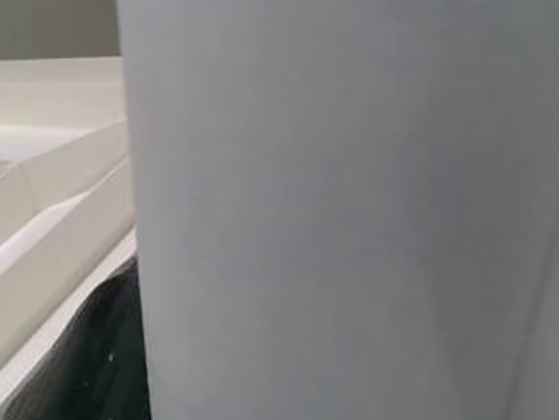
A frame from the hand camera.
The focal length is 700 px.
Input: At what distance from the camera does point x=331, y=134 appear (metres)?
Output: 0.051 m or so.
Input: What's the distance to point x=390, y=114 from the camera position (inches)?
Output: 2.0 in or so.
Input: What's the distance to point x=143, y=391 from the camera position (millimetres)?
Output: 61 mm from the camera.
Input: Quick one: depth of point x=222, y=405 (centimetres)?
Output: I'd say 5.4 cm.
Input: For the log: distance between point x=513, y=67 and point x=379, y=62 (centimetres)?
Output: ~1.0 cm
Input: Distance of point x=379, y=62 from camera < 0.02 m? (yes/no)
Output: no
